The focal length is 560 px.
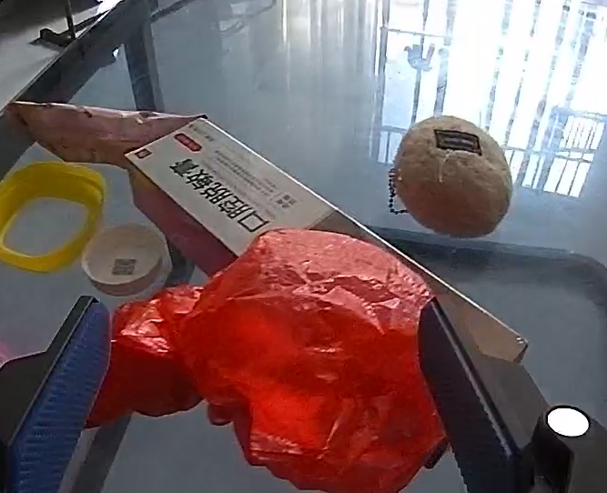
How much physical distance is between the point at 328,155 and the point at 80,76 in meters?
0.226

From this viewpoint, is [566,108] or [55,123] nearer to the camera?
[55,123]

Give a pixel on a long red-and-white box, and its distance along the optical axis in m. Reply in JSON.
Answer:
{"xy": [243, 196], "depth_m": 0.260}

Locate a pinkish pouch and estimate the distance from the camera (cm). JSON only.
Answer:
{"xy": [88, 132], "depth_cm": 31.5}

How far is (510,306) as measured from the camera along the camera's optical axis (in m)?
0.264

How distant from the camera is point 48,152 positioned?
347 mm

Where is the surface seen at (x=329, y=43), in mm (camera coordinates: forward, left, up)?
(452, -24, 171)

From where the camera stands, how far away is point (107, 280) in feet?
0.865

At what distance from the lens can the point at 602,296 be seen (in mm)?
265

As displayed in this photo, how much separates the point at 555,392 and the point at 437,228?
0.102 m

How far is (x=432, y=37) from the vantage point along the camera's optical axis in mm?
459

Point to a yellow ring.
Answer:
(6,232)

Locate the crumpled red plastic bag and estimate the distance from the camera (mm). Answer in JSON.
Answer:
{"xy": [316, 377], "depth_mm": 131}

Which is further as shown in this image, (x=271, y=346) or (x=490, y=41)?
(x=490, y=41)

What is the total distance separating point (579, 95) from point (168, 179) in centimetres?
32.7

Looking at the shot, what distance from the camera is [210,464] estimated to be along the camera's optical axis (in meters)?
0.211

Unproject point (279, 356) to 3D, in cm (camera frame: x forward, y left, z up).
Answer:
(13.4, 0.5, -2.7)

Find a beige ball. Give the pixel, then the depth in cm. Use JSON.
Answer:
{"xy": [452, 186], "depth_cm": 26.7}

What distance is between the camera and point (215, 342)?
0.138m

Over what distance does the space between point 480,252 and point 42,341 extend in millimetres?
226

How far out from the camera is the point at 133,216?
0.300 meters

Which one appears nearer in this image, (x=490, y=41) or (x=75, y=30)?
(x=490, y=41)

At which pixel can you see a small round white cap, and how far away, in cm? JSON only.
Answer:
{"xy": [125, 264], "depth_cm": 27.6}
